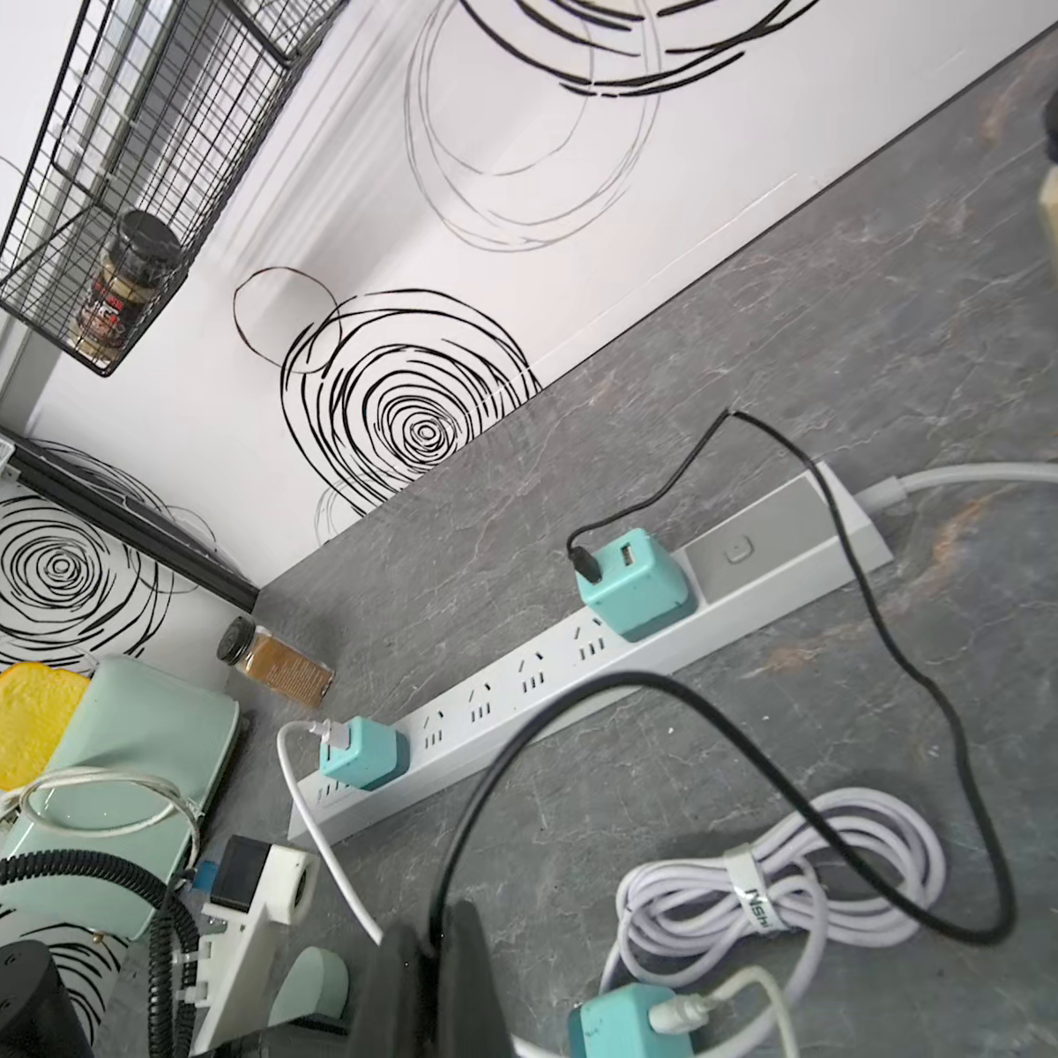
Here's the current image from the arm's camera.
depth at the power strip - 0.30 metres
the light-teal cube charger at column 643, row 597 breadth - 0.05 metres
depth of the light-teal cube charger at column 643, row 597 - 0.30 metres
